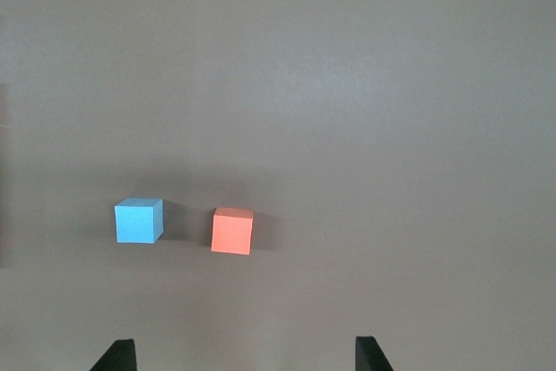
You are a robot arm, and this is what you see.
fingertips—the orange cube at column 233, row 224 distance (inches)? Leave out the unit.
Answer: 16.8
